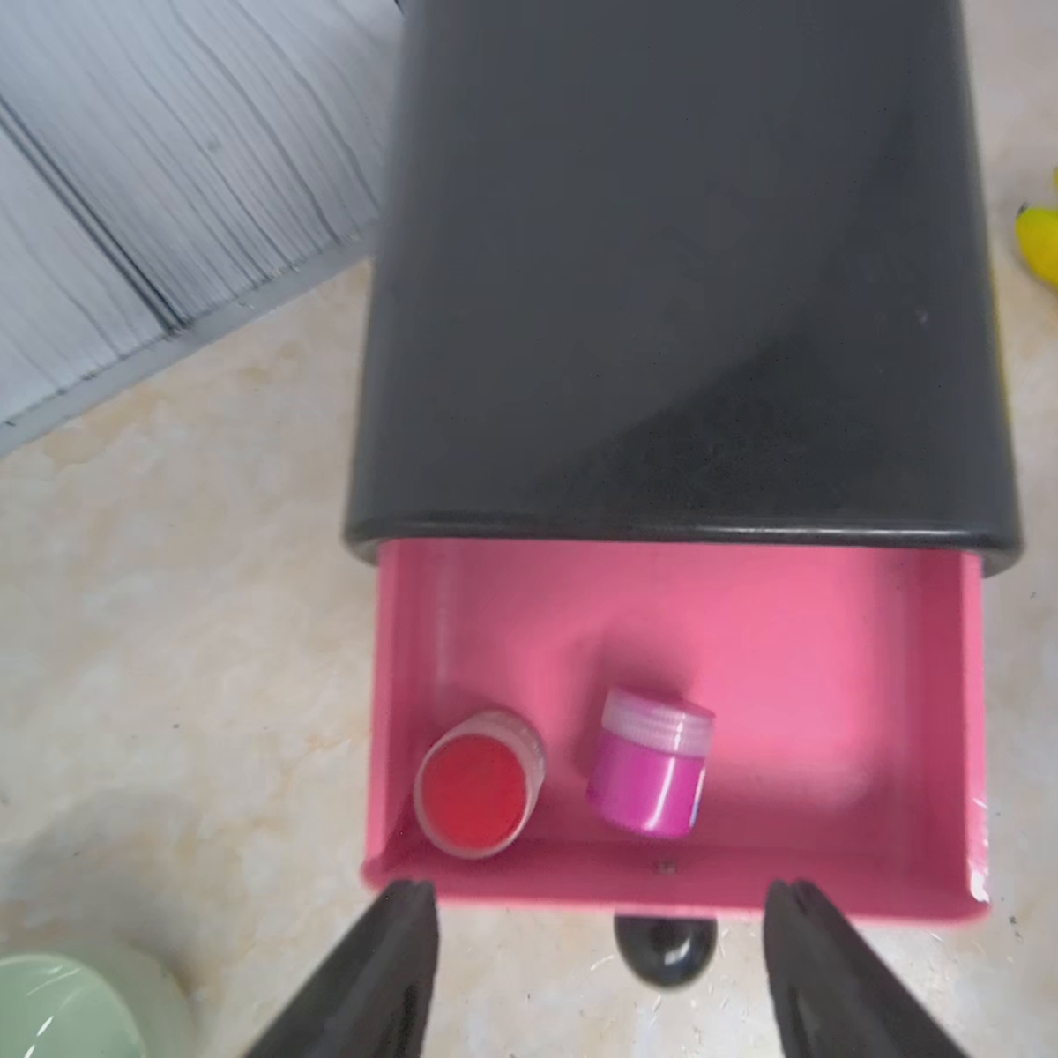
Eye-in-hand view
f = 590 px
Measured across, the magenta paint can at (653,740) comes to 30mm.
The magenta paint can at (653,740) appears at a camera distance of 164mm.
